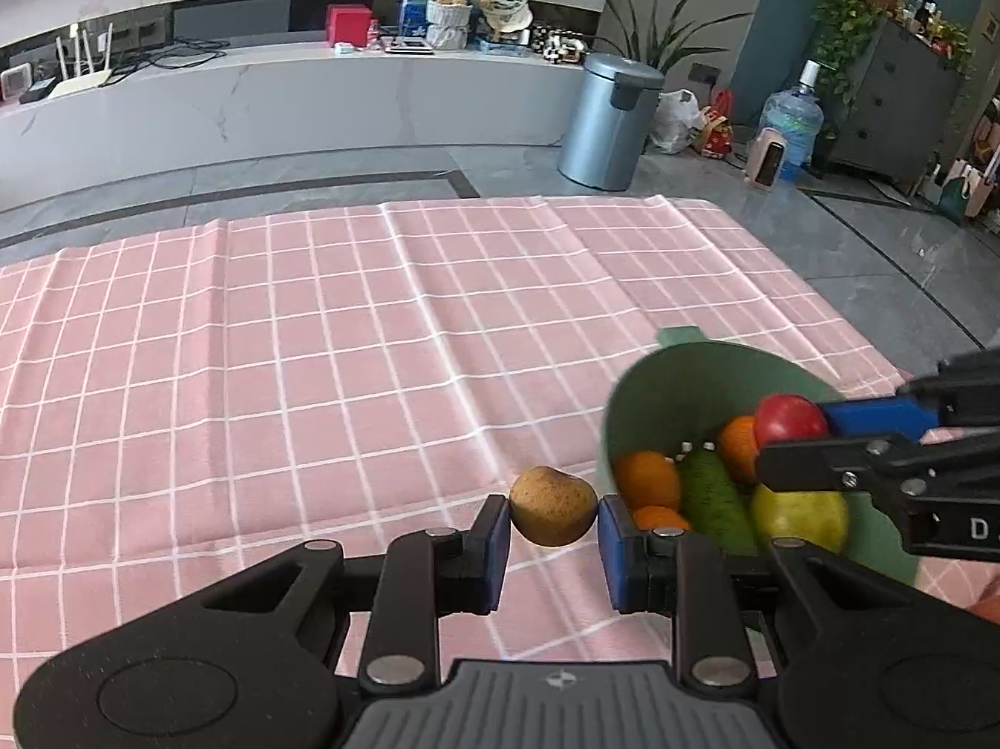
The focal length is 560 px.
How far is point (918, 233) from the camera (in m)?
2.37
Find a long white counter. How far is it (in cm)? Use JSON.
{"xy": [261, 98], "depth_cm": 124.4}
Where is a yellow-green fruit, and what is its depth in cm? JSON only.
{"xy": [799, 517], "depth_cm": 27.5}
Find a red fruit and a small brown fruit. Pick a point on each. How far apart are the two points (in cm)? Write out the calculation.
Red fruit: pixel (788, 418), depth ≈ 17.5 cm
Small brown fruit: pixel (552, 506), depth ≈ 15.7 cm
Difference in the image plane ≈ 8.2 cm
Depth difference = 17.5 - 15.7 = 1.8 cm
Total distance = √(difference in the image plane² + depth difference²) = √(8.2² + 1.8²) = 8.4 cm
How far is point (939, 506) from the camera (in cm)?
10.1
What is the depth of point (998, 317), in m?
1.93
